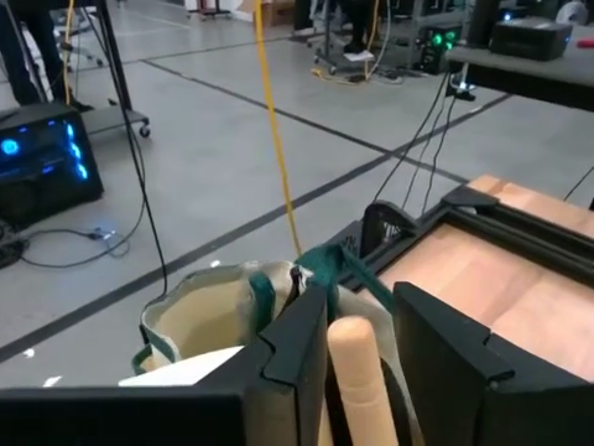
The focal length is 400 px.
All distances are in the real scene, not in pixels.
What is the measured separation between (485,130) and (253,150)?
1787 mm

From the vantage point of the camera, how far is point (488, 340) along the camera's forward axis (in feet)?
0.228

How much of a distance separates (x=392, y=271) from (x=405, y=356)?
1.221 feet

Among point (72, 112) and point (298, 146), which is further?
point (298, 146)

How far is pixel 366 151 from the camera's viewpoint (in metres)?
2.772

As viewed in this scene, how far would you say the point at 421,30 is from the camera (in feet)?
14.040

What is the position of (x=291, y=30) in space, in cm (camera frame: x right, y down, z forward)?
(-7.2, -274.2, 572.4)

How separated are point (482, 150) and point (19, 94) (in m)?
3.197

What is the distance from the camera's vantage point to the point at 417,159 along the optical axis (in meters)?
2.667

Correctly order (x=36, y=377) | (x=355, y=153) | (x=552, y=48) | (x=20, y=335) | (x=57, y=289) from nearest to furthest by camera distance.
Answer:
1. (x=552, y=48)
2. (x=36, y=377)
3. (x=20, y=335)
4. (x=57, y=289)
5. (x=355, y=153)

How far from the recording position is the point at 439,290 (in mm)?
427

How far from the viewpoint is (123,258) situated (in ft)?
5.944

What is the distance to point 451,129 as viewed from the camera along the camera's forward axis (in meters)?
3.036

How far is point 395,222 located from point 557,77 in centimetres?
44.3

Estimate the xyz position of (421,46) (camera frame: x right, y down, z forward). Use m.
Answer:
(1.375, -1.946, 4.349)

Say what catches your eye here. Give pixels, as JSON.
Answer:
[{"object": "wooden tool handle", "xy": [352, 364]}]

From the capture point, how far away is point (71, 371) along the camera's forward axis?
1326mm

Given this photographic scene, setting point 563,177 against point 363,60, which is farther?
point 363,60
